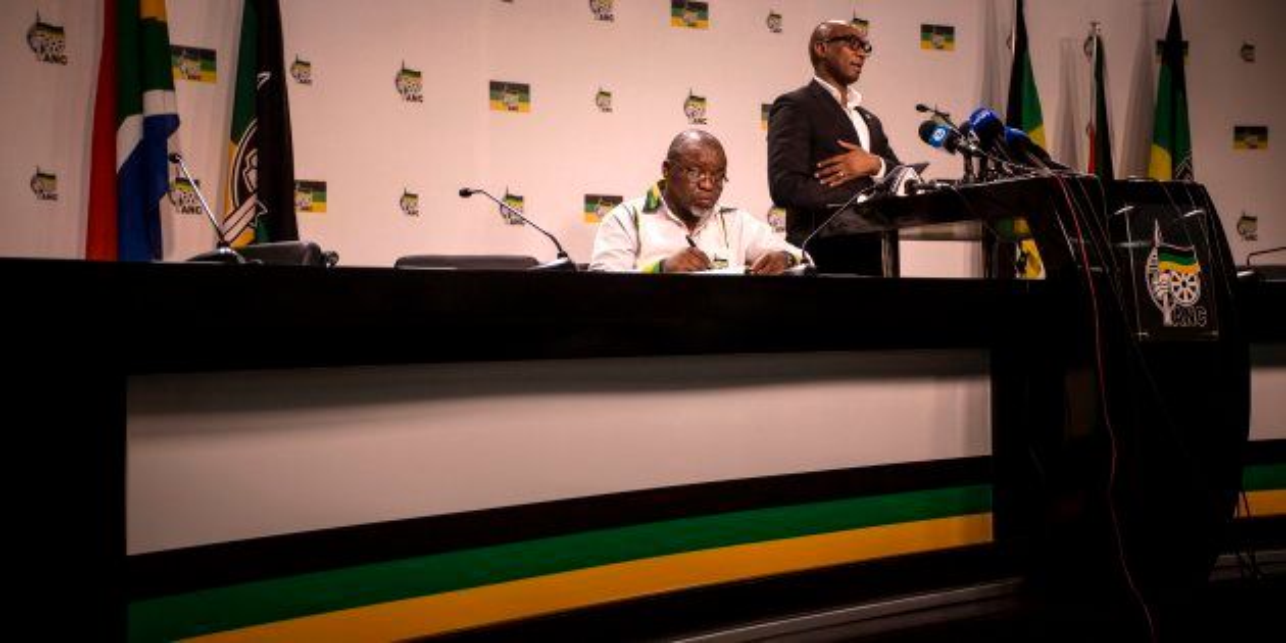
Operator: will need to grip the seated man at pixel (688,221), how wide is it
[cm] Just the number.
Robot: 44
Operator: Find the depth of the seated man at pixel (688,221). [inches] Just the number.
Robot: 149
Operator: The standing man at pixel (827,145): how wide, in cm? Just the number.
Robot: 39
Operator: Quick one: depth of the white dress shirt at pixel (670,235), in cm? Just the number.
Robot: 377
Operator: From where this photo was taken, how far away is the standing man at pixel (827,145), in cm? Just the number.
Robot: 371
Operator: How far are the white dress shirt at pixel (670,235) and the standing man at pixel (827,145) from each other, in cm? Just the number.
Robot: 57
